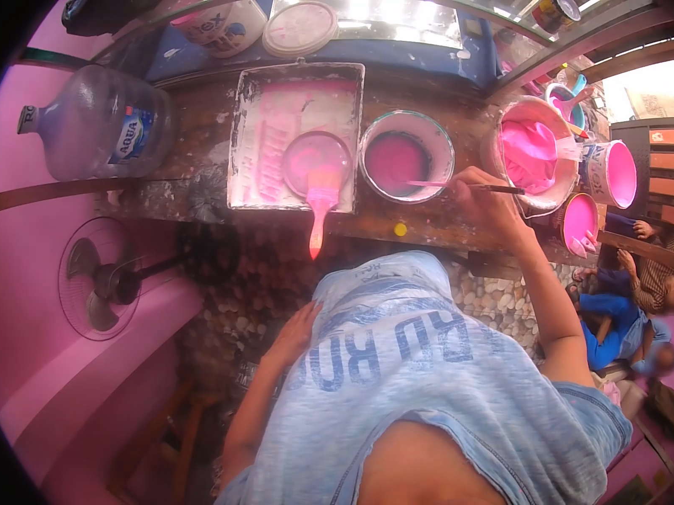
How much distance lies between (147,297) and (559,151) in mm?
1488

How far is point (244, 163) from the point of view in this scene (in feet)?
1.794

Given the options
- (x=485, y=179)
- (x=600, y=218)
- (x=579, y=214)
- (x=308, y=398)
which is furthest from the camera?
(x=600, y=218)

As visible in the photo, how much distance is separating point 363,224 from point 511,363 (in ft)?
1.518

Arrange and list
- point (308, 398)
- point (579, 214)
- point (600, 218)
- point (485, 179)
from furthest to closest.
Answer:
1. point (600, 218)
2. point (579, 214)
3. point (485, 179)
4. point (308, 398)

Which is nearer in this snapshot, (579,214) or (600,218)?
(579,214)

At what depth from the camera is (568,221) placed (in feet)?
1.440

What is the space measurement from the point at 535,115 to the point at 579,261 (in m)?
0.487

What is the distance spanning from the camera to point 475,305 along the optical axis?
4.521 feet

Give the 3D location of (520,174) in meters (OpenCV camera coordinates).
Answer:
(0.416, -0.184, 0.466)

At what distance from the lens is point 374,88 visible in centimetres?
50.0

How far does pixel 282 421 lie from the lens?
18.7cm

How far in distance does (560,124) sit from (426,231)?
0.427 metres

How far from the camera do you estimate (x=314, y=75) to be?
1.606ft

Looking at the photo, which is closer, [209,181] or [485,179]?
[485,179]

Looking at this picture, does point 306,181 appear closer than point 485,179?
No

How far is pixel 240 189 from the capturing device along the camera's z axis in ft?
1.825

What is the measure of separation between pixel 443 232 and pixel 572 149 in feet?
1.234

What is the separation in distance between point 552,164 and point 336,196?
0.449m

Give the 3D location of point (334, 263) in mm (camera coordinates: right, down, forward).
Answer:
(-16, 60, 1446)

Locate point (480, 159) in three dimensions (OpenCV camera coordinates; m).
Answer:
(0.342, -0.227, 0.526)

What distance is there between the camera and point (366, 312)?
0.330 m

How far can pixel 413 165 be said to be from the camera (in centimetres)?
53.3
